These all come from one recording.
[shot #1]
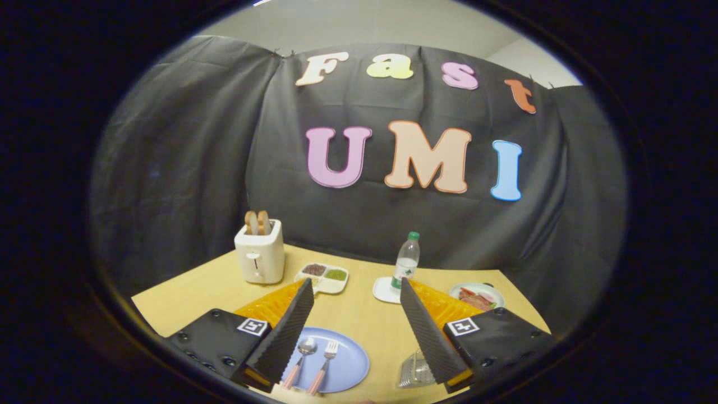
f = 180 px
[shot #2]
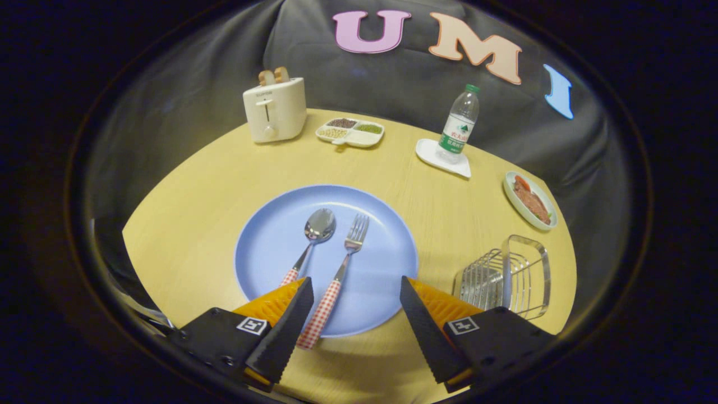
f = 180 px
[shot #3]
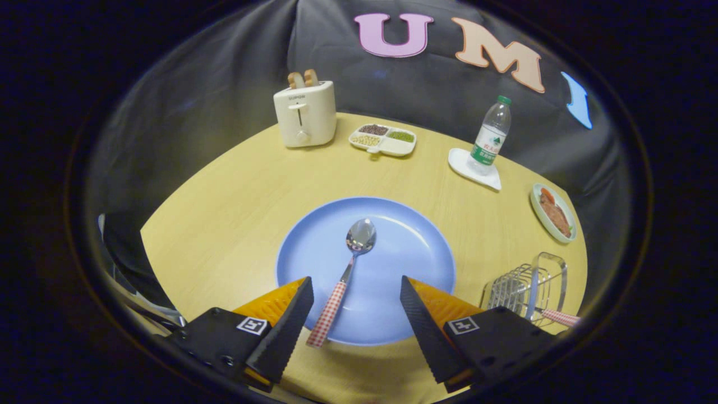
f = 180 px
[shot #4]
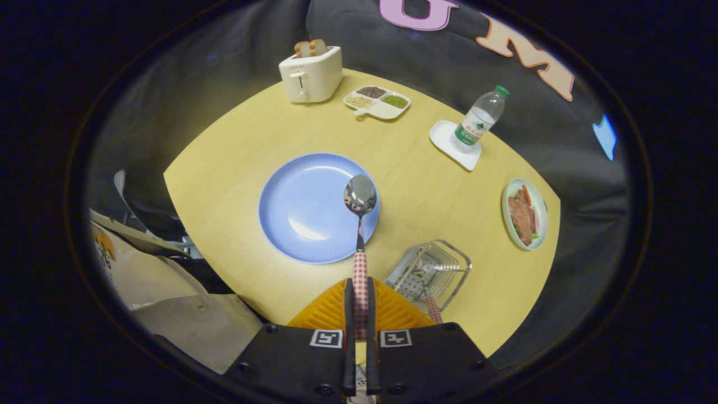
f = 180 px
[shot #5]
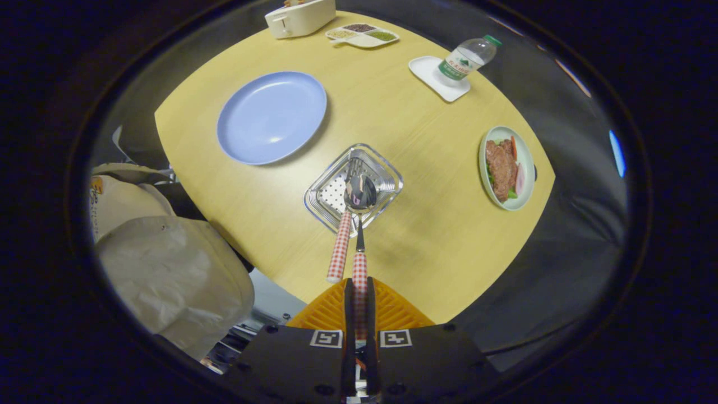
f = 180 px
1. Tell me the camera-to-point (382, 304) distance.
10.1 centimetres.
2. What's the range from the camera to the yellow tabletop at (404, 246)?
32.1 centimetres.
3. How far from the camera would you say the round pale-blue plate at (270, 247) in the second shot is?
20.0 centimetres.
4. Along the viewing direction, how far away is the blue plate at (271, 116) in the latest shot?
25.9 centimetres.
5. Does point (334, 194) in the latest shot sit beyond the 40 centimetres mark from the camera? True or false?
False.
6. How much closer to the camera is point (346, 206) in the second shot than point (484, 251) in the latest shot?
8.4 centimetres.
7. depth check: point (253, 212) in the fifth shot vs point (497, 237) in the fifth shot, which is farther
Point (497, 237) in the fifth shot.
